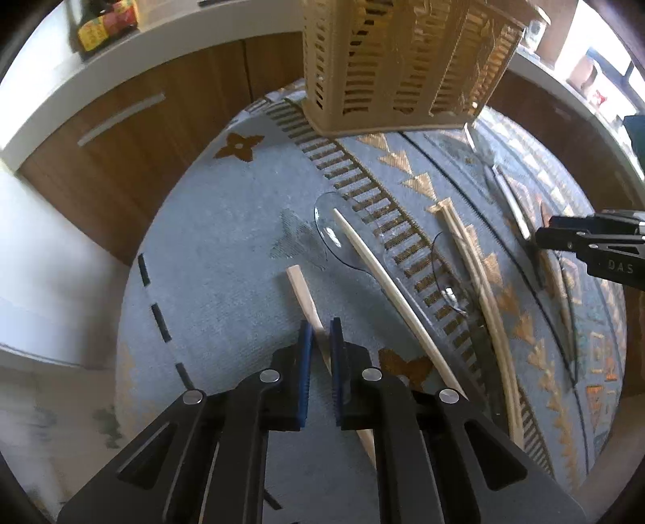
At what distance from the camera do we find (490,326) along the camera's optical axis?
0.130 metres

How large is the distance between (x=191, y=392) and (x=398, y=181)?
176mm

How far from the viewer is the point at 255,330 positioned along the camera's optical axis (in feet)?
0.422

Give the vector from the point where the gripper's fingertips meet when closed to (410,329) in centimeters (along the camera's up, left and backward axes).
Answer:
(-0.1, -5.0, -0.1)

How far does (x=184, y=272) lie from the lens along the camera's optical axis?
0.138 m

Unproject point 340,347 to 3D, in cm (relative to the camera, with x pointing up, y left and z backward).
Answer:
(-3.4, -0.7, -10.0)

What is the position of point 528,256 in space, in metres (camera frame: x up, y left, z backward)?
(0.009, -0.171, -0.153)

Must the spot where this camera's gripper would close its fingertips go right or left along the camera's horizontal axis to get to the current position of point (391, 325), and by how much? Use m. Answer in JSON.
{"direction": "right", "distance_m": 0.039}

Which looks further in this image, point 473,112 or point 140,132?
point 140,132

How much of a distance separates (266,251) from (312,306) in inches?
1.71

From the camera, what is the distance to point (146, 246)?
14.3 centimetres

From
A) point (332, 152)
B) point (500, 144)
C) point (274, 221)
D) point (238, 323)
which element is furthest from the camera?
point (500, 144)

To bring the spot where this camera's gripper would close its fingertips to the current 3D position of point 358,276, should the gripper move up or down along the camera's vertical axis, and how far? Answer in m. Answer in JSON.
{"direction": "up", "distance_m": 0.030}

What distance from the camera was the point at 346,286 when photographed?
0.139 metres

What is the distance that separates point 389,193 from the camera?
16.4cm

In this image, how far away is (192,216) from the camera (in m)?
0.152

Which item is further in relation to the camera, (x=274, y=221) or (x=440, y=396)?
(x=274, y=221)

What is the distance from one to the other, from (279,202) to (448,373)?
0.485ft

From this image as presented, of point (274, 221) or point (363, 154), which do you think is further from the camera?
point (363, 154)

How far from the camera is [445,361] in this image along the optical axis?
125 millimetres

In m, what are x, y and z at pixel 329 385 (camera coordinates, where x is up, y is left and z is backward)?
(-0.062, -0.004, -0.120)

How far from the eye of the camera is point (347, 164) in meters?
0.171

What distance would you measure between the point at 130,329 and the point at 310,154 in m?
0.179

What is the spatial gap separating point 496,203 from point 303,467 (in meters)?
0.237

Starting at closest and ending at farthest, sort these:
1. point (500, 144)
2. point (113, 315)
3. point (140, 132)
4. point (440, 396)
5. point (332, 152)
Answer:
point (440, 396)
point (332, 152)
point (500, 144)
point (140, 132)
point (113, 315)

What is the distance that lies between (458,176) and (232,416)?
8.58 inches

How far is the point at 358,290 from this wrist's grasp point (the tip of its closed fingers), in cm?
3.1
